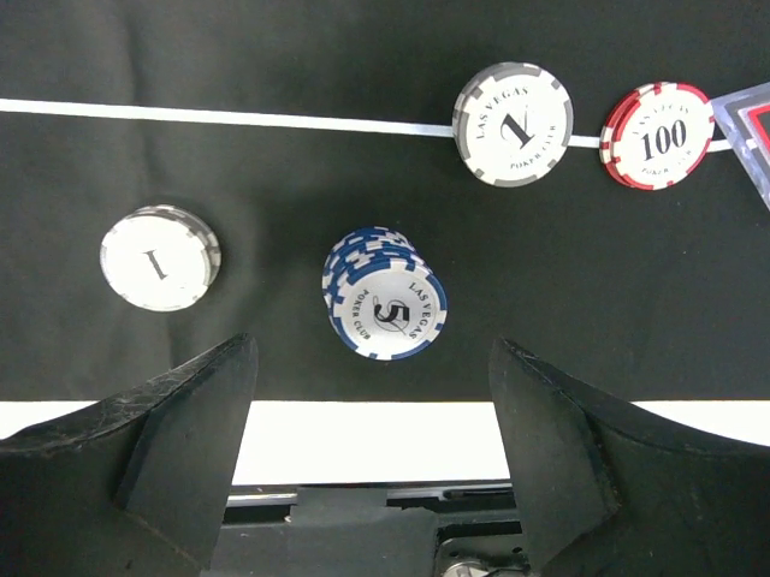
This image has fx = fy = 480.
**What forward distance along the gripper's pointing direction separates the fingertips from the white chip at x=157, y=263?**
3.9 cm

**Sighting down the gripper, is the white chip at x=157, y=263 within 4.1 cm of that line? Write 1 for yes and 0 for no.**
0

